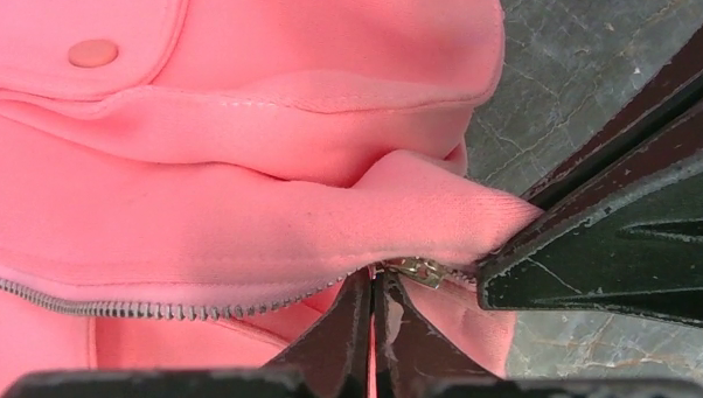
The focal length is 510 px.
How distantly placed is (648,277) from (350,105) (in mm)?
82

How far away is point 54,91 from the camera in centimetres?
17.3

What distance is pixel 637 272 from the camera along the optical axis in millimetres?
107

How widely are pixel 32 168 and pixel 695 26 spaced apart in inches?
11.27

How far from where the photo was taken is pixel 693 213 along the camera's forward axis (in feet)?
0.312

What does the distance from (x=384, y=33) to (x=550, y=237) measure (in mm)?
93

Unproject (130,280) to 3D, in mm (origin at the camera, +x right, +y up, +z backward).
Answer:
(-59, -22, -138)

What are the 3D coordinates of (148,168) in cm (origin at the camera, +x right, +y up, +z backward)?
(-6.7, 1.0, -17.1)

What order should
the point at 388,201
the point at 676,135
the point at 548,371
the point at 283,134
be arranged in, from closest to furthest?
the point at 676,135 → the point at 388,201 → the point at 283,134 → the point at 548,371

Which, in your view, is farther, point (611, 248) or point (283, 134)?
point (283, 134)

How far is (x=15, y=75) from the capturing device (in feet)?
0.578

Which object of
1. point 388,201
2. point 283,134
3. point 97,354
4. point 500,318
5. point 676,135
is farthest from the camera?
point 97,354

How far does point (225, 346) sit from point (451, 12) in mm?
143

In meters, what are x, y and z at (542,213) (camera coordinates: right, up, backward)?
(0.043, -0.003, -0.110)

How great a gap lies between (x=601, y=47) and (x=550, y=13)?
1.14 inches

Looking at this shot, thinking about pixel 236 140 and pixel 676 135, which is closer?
pixel 676 135

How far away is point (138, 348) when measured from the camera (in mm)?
192

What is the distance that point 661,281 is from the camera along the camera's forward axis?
0.352 ft

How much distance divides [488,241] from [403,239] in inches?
0.76

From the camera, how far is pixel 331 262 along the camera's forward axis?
11.8 centimetres

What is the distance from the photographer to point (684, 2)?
23.2 cm

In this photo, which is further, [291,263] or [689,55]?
[291,263]

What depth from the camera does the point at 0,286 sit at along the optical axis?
164 millimetres
